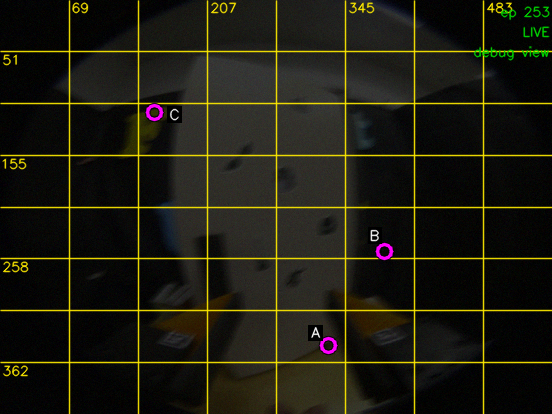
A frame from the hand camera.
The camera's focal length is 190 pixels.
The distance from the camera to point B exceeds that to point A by 757 mm.
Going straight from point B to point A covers 1010 mm.
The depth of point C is 669 mm.
